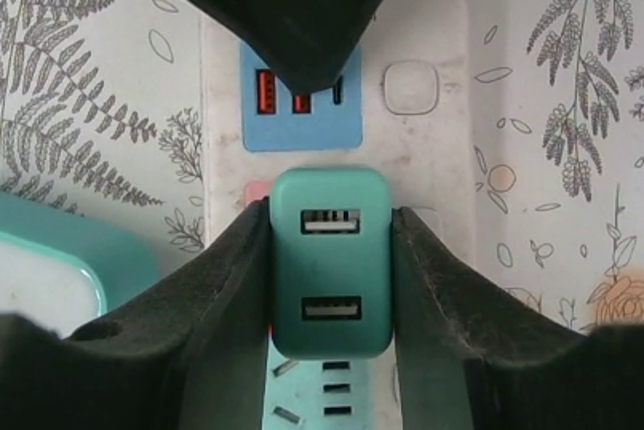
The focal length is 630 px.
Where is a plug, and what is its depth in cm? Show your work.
Pixel: (331, 261)
Opposite edges: (329, 167), (334, 357)
Apparent size = √((334 - 329)² + (357 - 167)²) = 190 px
Real size ≈ 3.9 cm
Depth = focal length × real size / apparent size = 630 × 3.9 / 190 = 12.9 cm
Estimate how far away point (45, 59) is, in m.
0.204
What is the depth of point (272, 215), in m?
0.131
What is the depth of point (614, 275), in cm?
21.3
